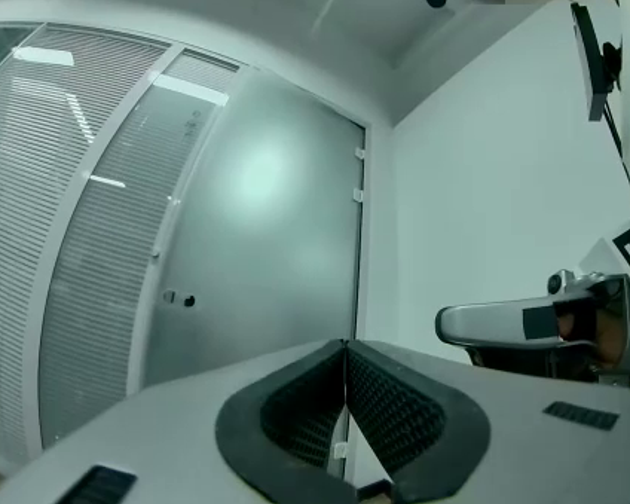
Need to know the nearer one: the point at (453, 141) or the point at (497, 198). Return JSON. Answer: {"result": "point at (497, 198)"}
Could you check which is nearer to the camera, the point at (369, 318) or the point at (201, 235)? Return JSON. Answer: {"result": "point at (201, 235)"}
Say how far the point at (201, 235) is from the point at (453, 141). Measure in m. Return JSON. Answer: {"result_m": 1.329}
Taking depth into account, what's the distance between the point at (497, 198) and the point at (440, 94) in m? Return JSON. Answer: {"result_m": 0.902}
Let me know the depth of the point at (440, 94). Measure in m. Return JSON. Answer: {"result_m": 1.123}
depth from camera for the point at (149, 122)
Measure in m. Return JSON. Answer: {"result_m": 0.838}
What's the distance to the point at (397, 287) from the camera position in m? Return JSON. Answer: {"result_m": 1.187}
